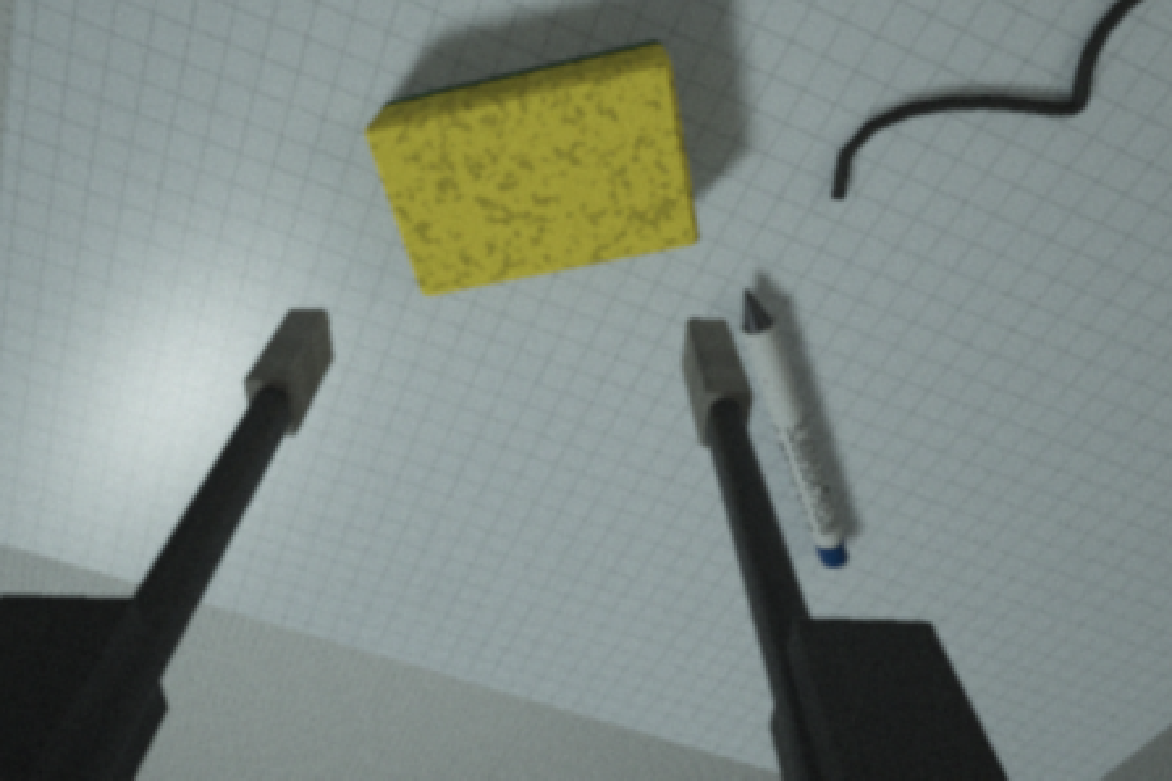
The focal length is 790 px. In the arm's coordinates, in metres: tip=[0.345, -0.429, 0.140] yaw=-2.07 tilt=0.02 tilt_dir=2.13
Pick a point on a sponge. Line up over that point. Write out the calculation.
Sponge: pixel (538, 169)
Spot straight below the gripper: (527, 202)
Offset right in the picture ≈ 0.003 m
Offset up in the picture ≈ 0.011 m
Picture right, in the arm's axes = (cos(yaw), sin(yaw)) = (cos(-2.07), sin(-2.07)) = (-0.479, -0.878)
Picture up, in the arm's axes = (-sin(yaw), cos(yaw)) = (0.878, -0.479)
Move = offset right * picture right + offset up * picture up = 0.003 * (-0.479, -0.878) + 0.011 * (0.878, -0.479) = (0.008, -0.008) m
New position = tip + move = (0.345, -0.429) + (0.008, -0.008) = (0.353, -0.437) m
Length of the move = sqrt(0.008^2 + (-0.008)^2) = 0.011 m
Lined up before moving (within 0.02 m)? 0.011 < 0.02, so yes
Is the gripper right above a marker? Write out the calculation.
Marker: pixel (793, 431)
Spot straight below the gripper: (527, 202)
Offset right in the picture ≈ 0.096 m
Offset up in the picture ≈ -0.095 m
Picture right, in the arm's axes = (cos(yaw), sin(yaw)) = (cos(-2.07), sin(-2.07)) = (-0.479, -0.878)
Picture up, in the arm's axes = (-sin(yaw), cos(yaw)) = (0.878, -0.479)
Move = offset right * picture right + offset up * picture up = 0.096 * (-0.479, -0.878) + (-0.095) * (0.878, -0.479) = (-0.129, -0.039) m
New position = tip + move = (0.345, -0.429) + (-0.129, -0.039) = (0.216, -0.468) m
Length of the move = sqrt((-0.129)^2 + (-0.039)^2) = 0.135 m
Lined up (within 0.02 m)? 0.135 >= 0.02, so no
